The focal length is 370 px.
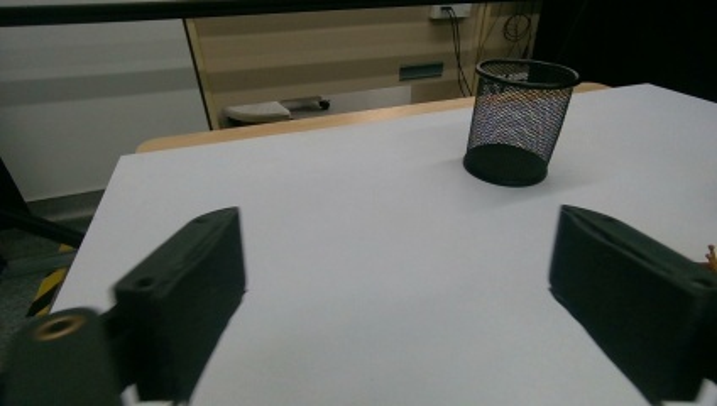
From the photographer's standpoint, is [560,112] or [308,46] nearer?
[560,112]

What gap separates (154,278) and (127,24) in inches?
56.19

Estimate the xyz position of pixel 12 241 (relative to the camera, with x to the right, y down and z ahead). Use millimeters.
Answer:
(-1252, 138, 1316)

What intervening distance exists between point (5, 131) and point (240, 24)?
846 mm

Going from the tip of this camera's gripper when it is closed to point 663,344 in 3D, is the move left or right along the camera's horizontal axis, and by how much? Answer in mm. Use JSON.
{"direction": "right", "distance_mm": 43}

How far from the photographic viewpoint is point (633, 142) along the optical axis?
43.1 cm

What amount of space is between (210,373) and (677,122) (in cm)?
60.5

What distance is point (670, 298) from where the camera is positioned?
62mm

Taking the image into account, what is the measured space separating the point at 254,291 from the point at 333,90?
4.612 ft

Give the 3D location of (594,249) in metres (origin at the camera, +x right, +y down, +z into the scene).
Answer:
(0.051, 0.010, 0.078)

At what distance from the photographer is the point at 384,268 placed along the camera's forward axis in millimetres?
260

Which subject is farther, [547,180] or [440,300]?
[547,180]

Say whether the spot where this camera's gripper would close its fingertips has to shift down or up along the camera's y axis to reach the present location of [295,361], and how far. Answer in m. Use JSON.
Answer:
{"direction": "down", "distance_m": 0.079}

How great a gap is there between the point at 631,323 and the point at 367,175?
1.014 ft

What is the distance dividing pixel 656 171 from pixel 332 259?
0.349 meters

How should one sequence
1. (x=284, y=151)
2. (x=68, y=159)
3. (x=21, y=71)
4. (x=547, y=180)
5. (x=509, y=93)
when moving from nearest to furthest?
(x=509, y=93) < (x=547, y=180) < (x=284, y=151) < (x=21, y=71) < (x=68, y=159)

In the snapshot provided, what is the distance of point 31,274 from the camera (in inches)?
46.39

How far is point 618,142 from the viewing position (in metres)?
0.432

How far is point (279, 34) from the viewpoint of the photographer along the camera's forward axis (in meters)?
1.347

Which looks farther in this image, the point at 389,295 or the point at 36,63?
the point at 36,63

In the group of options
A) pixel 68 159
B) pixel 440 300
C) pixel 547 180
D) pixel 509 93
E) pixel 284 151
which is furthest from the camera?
pixel 68 159

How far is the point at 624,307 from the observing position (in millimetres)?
71

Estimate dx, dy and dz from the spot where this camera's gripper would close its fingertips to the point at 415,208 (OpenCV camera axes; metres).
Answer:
(0.039, -0.002, 0.208)

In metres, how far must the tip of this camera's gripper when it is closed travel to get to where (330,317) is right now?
0.131

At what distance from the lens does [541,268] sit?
0.850ft

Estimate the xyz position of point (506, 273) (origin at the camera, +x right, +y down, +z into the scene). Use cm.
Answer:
(10.3, 4.9, 25.5)

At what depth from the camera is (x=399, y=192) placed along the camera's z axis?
1.130ft
